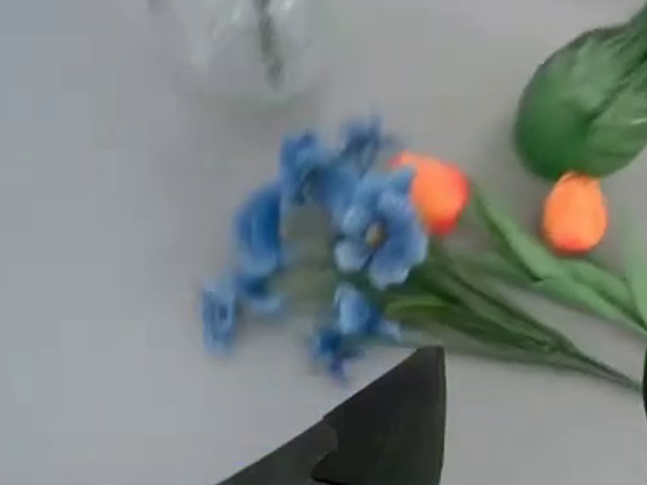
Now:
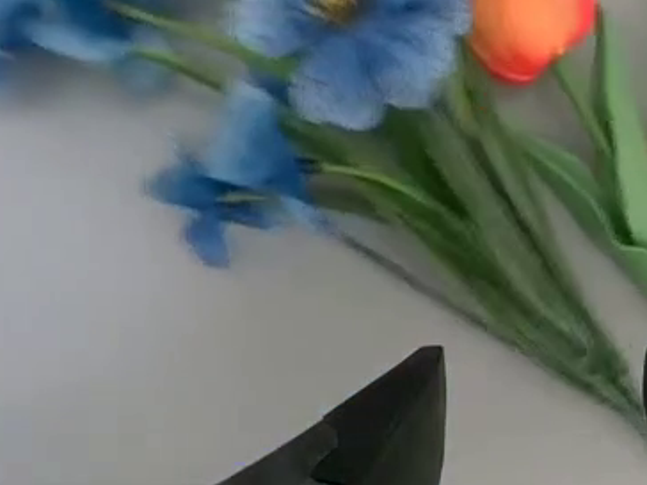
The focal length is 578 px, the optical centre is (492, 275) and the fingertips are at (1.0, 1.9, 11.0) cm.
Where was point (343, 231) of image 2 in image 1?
[401, 340]
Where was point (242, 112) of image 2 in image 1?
[346, 297]
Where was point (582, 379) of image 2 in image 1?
[551, 359]
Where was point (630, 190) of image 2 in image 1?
[527, 256]
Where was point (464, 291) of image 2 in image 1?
[477, 343]
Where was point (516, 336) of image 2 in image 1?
[511, 354]
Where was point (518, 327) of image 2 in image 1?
[506, 347]
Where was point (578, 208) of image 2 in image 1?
[505, 276]
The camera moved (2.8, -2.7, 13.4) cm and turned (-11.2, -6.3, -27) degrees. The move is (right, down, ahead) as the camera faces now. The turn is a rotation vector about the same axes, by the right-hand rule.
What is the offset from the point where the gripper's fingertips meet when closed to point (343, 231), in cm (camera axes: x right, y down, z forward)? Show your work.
In image 1: (401, 340)
Lens distortion: small
With the camera's turn undone = (401, 340) rotated by (11.2, 6.3, 27) degrees = (470, 197)
Shift in x = 470 - 343 = 127 px
Pixels from centre = 470 - 492 = -22 px
Depth = (focal length * move right - pixels from centre * move ahead) / shift = (578 * 2.8 - (-22) * 13.4) / 127 = (1618.4 - (-294.8)) / 127 = 1913.2 / 127 = 15.1 cm
Right of the camera = (x - centre x) * depth / focal length = (343 - 492) * 15.1 / 578 = -3.9 cm
Down from the camera = (y - centre y) * depth / focal length = (231 - 275) * 15.1 / 578 = -1.1 cm
Offset = (right, down, depth) - fingertips = (-3.9, -1.1, 15.1) - (1.0, 1.9, 11.0) = (-4.9, -3.0, 4.1) cm
Would closing now pinch that exact spot? no
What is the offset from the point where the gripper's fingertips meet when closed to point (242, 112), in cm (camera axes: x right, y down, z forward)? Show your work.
In image 1: (346, 297)
Lens distortion: small
With the camera's turn undone = (346, 297) rotated by (11.2, 6.3, 27) degrees = (440, 133)
Shift in x = 440 - 242 = 198 px
Pixels from centre = 440 - 492 = -52 px
Depth = (focal length * move right - pixels from centre * move ahead) / shift = (578 * 2.8 - (-52) * 13.4) / 198 = (1618.4 - (-696.8)) / 198 = 2315.2 / 198 = 11.7 cm
Right of the camera = (x - centre x) * depth / focal length = (242 - 492) * 11.7 / 578 = -5.1 cm
Down from the camera = (y - centre y) * depth / focal length = (112 - 275) * 11.7 / 578 = -3.3 cm
Offset = (right, down, depth) - fingertips = (-5.1, -3.3, 11.7) - (1.0, 1.9, 11.0) = (-6.1, -5.2, 0.7) cm
Would closing now pinch that exact spot? no
